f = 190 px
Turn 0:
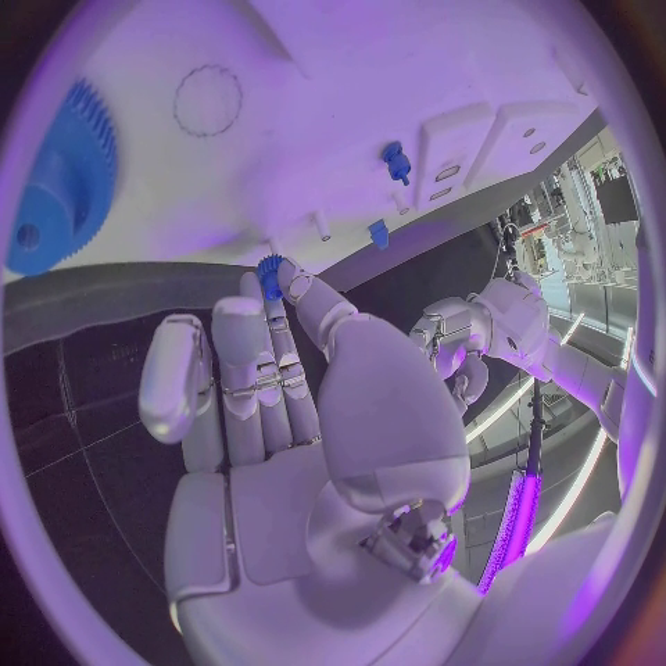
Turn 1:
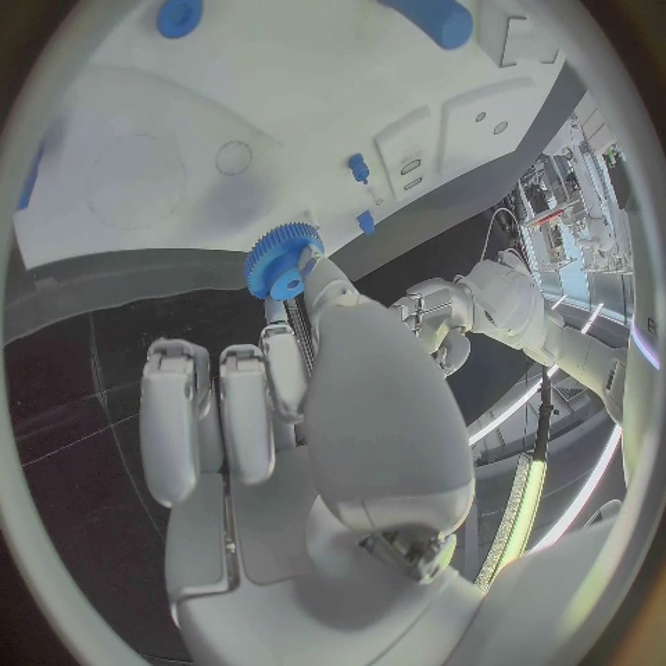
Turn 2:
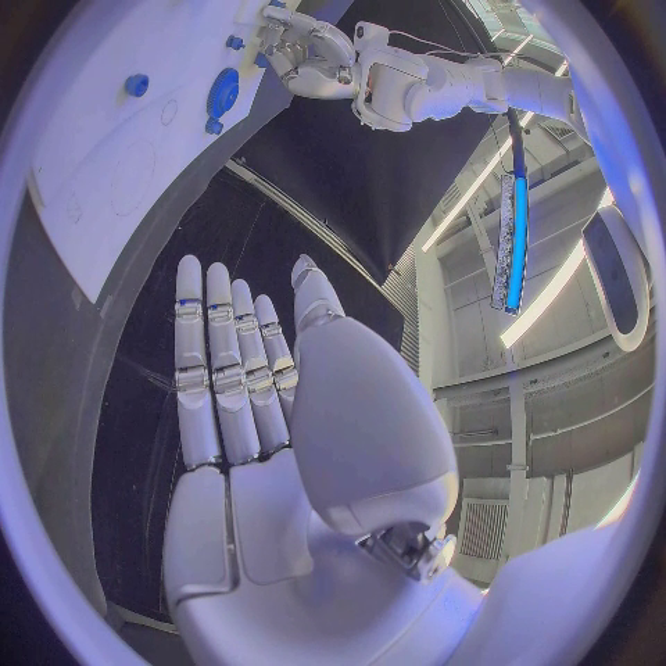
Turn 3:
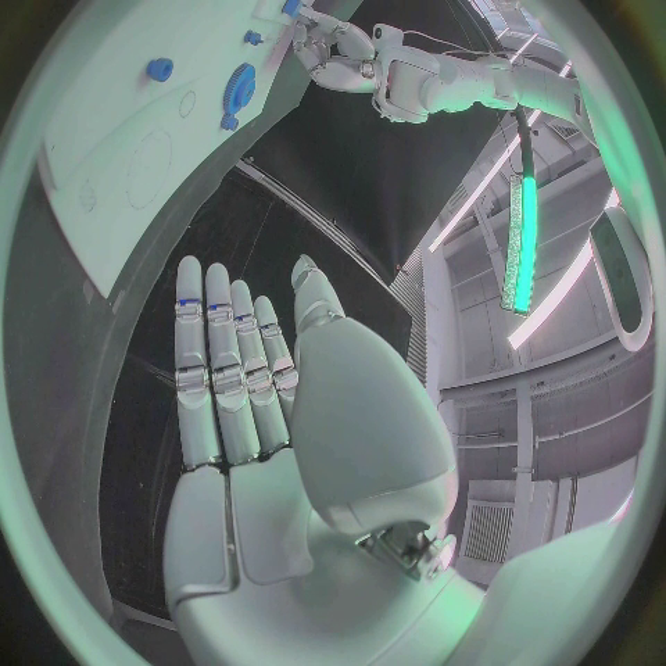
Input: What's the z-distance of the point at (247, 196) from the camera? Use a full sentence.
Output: In this image, the depth of the point at (247, 196) is roughly 83.3 centimeters.
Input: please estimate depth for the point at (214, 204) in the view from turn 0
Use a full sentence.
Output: The point at (214, 204) in the view from turn 0 lies at roughly 9.1 centimeters from the camera.
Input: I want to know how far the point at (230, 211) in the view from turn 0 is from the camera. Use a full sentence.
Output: Relative to the camera, the point at (230, 211) in the view from turn 0 sits at a depth of 10.4 centimeters.
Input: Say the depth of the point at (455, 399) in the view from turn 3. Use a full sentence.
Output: The distance from the camera to the point at (455, 399) in the view from turn 3 is 211.6 centimeters.
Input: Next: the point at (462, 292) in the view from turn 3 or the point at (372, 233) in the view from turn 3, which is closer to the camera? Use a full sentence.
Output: Of the point at (372, 233) in the view from turn 3 and the point at (462, 292) in the view from turn 3, the one nearer the lens is the point at (372, 233) in the view from turn 3.
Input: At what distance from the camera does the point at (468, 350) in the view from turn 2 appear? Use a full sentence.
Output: The point at (468, 350) in the view from turn 2 lies at roughly 241.1 centimeters from the camera.
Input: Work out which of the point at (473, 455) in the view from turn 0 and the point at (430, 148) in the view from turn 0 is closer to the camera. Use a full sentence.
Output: Checking the point at (473, 455) in the view from turn 0 against the point at (430, 148) in the view from turn 0, the one with less depth is the point at (430, 148) in the view from turn 0.
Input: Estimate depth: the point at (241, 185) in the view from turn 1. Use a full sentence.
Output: Seen from the camera, the point at (241, 185) in the view from turn 1 lies at a depth of 12.3 centimeters.
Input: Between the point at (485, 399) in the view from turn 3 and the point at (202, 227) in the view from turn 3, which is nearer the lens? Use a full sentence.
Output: Of the point at (202, 227) in the view from turn 3 and the point at (485, 399) in the view from turn 3, the camera is closer to the point at (202, 227) in the view from turn 3.
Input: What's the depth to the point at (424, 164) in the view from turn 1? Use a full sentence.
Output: The camera sees the point at (424, 164) in the view from turn 1 at a depth of 17.4 centimeters.
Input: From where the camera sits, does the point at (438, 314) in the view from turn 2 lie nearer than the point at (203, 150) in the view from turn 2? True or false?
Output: False
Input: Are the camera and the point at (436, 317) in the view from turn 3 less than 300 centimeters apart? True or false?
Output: True
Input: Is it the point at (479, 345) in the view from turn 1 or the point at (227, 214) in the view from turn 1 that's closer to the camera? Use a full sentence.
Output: Looking at the point at (479, 345) in the view from turn 1 and the point at (227, 214) in the view from turn 1, what sits nearer the lens is the point at (227, 214) in the view from turn 1.
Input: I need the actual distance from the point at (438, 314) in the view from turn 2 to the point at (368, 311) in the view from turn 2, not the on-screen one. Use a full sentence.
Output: In the real scene, the point at (438, 314) in the view from turn 2 and the point at (368, 311) in the view from turn 2 are separated by 193.3 centimeters, point to point.
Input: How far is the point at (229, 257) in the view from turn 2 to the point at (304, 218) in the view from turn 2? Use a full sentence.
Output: distance from the point at (229, 257) in the view from turn 2 to the point at (304, 218) in the view from turn 2 is roughly 61.9 centimeters
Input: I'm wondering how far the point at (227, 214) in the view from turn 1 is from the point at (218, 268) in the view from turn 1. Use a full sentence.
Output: The distance from the point at (218, 268) in the view from turn 1 to the point at (227, 214) in the view from turn 1 is 9.3 centimeters.
